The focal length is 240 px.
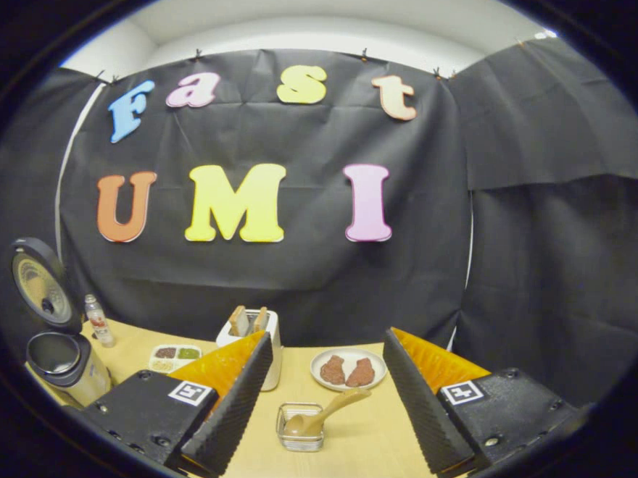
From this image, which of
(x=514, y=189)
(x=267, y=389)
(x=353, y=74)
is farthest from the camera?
(x=353, y=74)

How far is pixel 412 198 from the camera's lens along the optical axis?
2.678 feet

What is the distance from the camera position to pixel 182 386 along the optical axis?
0.196 feet

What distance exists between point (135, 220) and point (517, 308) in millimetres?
1400

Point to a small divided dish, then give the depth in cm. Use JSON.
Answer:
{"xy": [175, 356], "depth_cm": 49.5}

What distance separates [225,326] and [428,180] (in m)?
0.874

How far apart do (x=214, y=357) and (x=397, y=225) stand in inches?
31.31

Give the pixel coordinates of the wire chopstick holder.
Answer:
(300,427)

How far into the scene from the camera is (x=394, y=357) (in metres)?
0.116

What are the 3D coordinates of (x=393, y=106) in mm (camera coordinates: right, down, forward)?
(308, -642, 802)

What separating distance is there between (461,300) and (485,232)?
0.327 meters

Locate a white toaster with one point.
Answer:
(275, 363)

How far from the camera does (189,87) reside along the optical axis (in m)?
0.698

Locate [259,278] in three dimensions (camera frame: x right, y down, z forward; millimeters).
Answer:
(-202, 150, 759)

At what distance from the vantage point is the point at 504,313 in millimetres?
580

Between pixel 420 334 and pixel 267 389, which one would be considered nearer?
pixel 267 389

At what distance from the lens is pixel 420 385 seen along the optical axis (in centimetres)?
7.2

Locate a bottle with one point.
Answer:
[97,321]

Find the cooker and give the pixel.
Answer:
(64, 366)

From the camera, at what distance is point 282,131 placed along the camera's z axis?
779 millimetres

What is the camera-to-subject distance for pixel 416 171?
80.3cm
